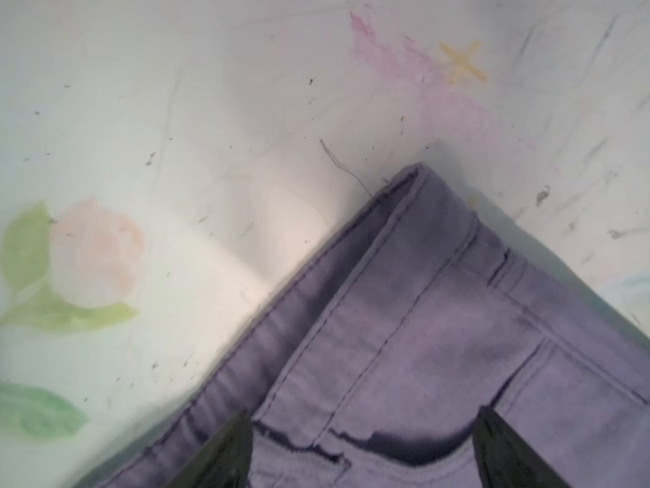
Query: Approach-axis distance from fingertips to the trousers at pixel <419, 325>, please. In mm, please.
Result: 41 millimetres
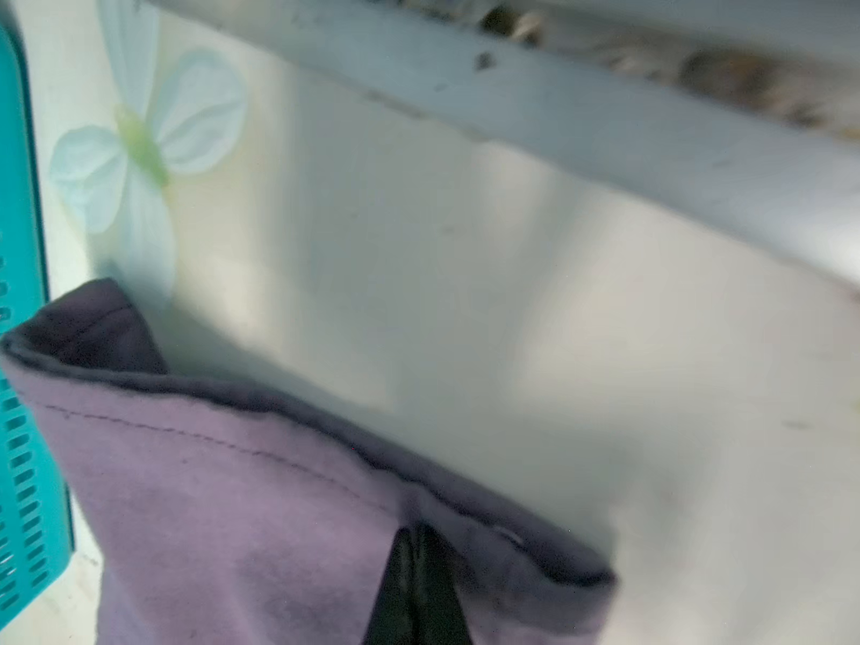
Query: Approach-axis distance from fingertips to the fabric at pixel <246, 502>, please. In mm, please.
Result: 19 millimetres
